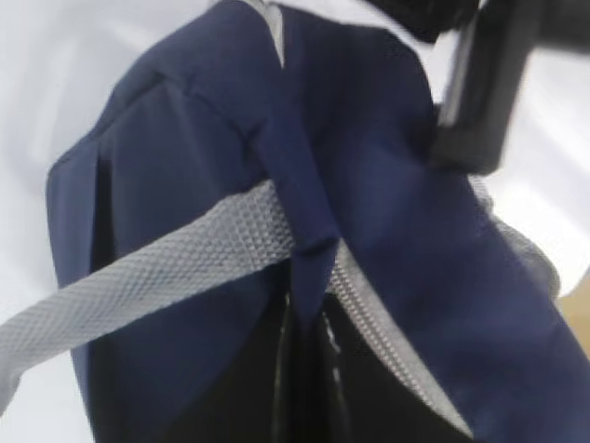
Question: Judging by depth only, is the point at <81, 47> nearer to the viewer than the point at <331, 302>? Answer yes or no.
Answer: no

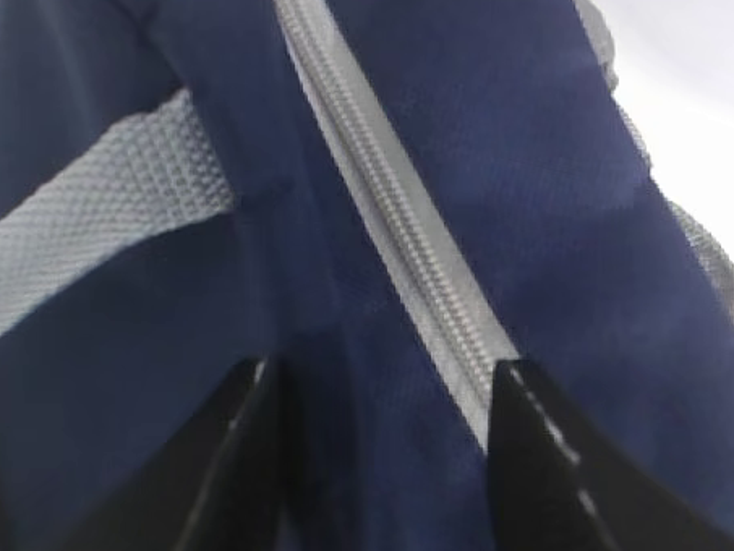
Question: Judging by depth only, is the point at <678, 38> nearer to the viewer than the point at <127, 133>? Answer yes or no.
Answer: no

